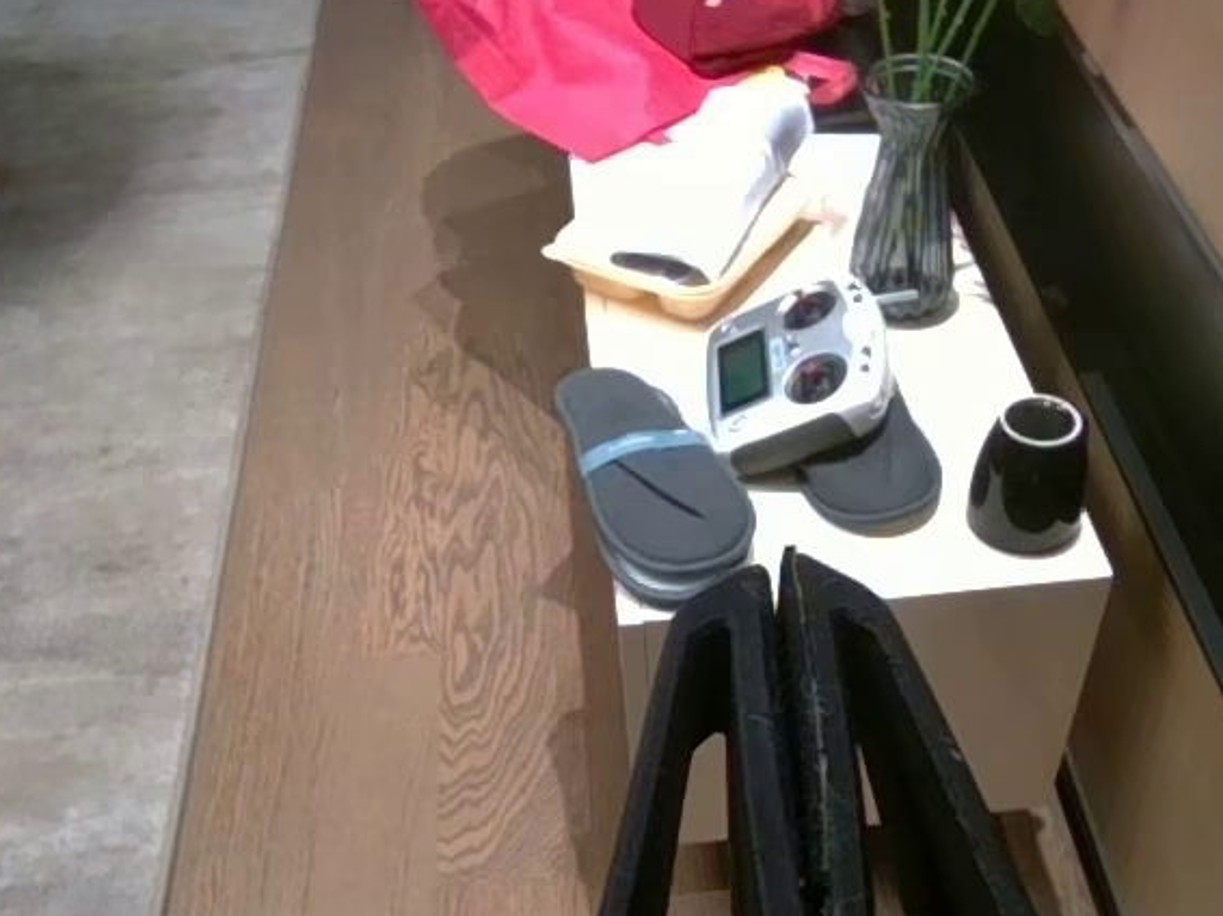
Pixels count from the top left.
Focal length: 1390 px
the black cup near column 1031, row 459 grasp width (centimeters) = 8.3
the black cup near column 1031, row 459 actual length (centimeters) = 12.2
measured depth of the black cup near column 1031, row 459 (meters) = 1.052
